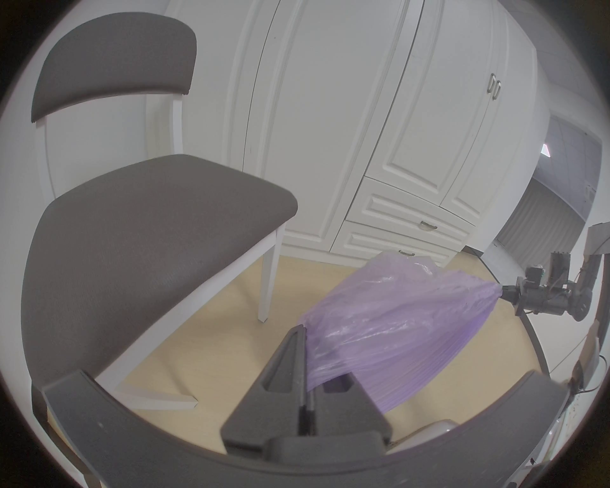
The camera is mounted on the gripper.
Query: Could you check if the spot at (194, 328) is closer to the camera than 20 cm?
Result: no
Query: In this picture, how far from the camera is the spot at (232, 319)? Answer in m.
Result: around 0.485 m
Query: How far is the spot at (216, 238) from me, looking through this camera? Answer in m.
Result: around 0.142 m
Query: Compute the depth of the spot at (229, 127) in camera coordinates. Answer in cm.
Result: around 41.0 cm
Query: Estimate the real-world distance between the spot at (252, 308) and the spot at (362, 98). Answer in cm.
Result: around 75.2 cm
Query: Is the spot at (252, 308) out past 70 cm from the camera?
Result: no
